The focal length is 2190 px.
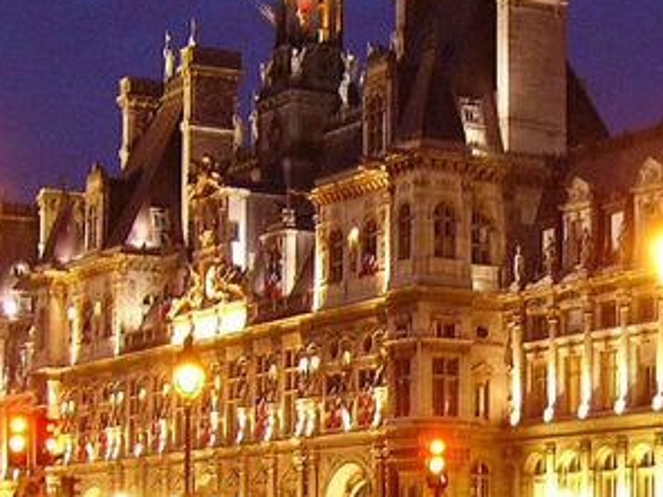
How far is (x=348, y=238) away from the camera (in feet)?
246

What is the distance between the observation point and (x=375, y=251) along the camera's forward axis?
73.2 m

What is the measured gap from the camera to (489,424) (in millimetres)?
70630

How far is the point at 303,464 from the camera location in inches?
3019

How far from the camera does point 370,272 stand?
7345cm

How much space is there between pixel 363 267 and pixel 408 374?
5.26 metres

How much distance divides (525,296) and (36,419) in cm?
3437

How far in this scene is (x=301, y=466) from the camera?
7687cm

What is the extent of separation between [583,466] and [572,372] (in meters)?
3.21

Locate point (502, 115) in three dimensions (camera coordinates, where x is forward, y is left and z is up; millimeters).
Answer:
(72375, -5646, 4392)

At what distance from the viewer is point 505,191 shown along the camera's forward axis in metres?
72.1

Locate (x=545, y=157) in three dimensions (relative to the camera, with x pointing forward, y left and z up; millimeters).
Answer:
(72460, -7066, 3004)

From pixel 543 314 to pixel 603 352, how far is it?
3.40m

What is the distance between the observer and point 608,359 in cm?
6679

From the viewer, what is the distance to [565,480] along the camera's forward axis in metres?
67.8

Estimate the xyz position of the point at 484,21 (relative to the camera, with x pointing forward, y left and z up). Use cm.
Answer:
(7350, -513, 758)
